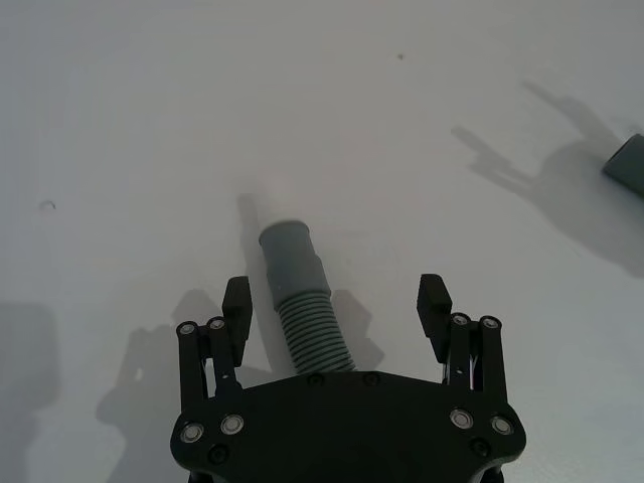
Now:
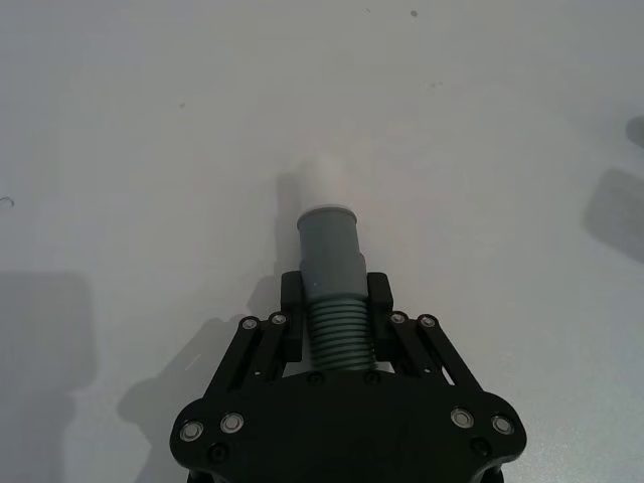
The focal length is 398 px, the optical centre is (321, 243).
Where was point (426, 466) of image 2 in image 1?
on the gripper
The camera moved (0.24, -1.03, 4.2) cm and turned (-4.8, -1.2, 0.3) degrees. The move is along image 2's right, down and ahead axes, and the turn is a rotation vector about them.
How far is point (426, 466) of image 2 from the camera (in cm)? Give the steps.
Match in image 1: it moves with the camera, so can't triangulate
Estimated depth ≈ 8.4 cm
